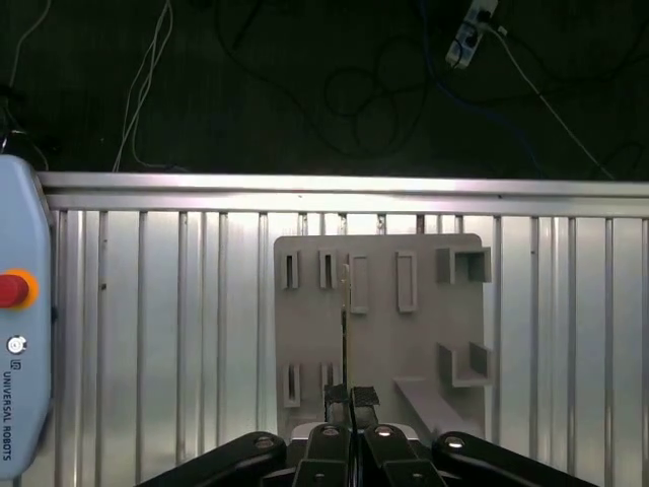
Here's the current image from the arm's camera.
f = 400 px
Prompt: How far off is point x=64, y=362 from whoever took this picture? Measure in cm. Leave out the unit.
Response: 39.6

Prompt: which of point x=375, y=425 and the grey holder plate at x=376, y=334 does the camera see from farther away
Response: grey holder plate at x=376, y=334

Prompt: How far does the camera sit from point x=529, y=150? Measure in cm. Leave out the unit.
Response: 125.4

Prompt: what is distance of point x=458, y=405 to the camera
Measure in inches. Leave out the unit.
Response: 15.7

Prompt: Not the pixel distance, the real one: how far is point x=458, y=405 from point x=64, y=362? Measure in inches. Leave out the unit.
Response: 15.5

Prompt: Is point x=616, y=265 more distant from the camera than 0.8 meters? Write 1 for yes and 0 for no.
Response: 0

